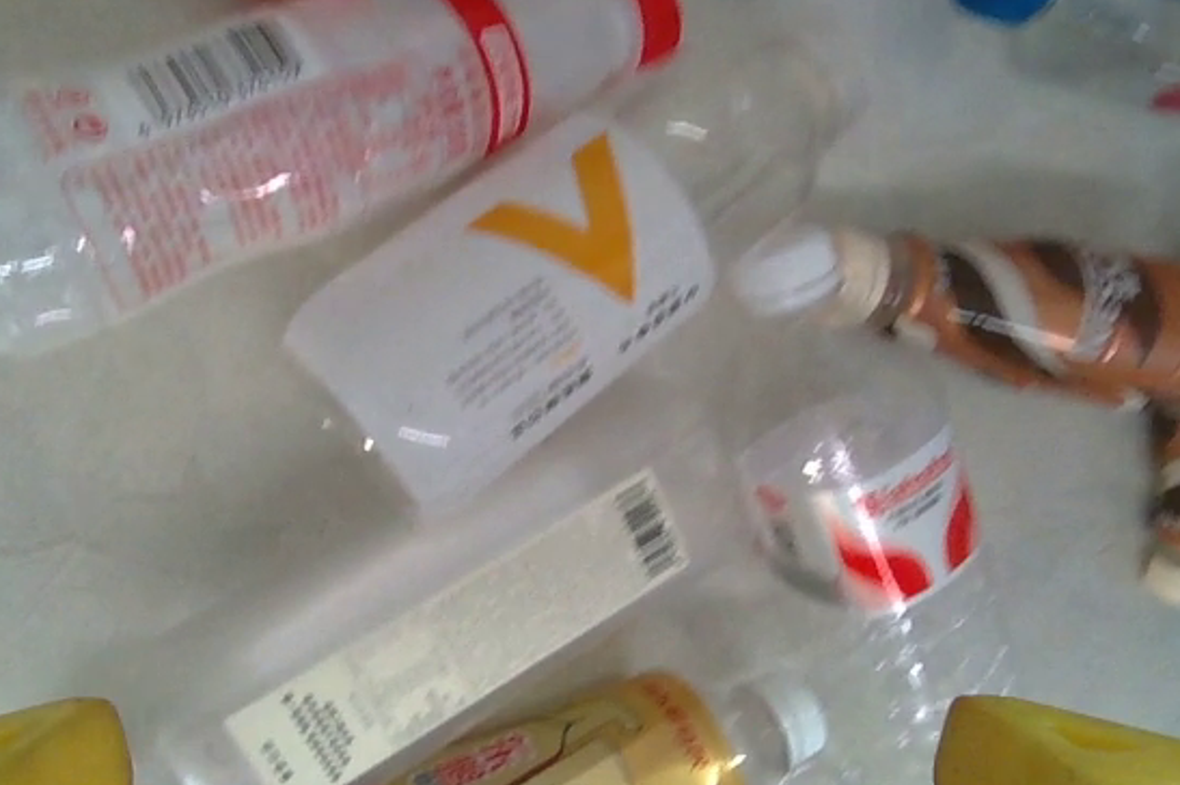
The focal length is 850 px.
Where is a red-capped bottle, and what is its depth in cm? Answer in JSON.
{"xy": [257, 108], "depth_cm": 18.3}
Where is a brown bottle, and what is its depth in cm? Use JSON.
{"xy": [1055, 313], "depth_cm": 28.5}
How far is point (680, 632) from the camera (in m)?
0.313
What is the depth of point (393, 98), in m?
0.196
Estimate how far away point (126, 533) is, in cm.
24.0
